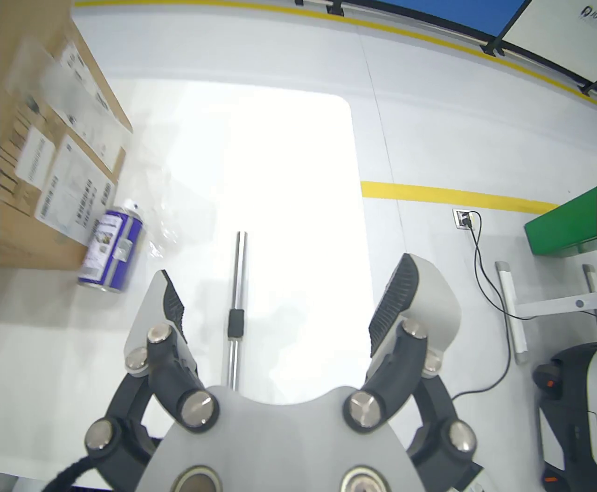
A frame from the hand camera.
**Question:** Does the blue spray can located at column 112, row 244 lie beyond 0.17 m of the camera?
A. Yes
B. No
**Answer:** A

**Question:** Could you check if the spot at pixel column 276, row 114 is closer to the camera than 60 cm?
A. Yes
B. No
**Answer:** A

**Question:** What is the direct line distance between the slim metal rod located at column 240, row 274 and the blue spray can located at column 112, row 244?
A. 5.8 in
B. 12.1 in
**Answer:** A

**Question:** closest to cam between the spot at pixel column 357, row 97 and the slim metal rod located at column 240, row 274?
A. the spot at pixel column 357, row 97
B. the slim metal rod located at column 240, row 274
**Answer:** B

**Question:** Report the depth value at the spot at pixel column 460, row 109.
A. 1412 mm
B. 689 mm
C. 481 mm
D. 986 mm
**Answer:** A

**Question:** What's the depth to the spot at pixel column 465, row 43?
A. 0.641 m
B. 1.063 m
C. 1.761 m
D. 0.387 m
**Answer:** C

